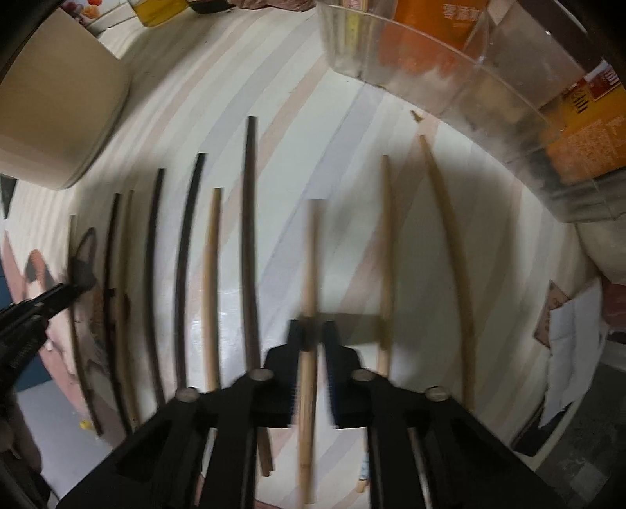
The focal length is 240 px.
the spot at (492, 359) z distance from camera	5.0 in
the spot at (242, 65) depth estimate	5.2 in
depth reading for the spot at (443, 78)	3.7 in
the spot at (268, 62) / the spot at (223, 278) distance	6.3 in
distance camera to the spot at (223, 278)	5.2 in
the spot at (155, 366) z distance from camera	5.3 in
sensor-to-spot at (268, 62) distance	5.2 in
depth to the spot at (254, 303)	5.2 in
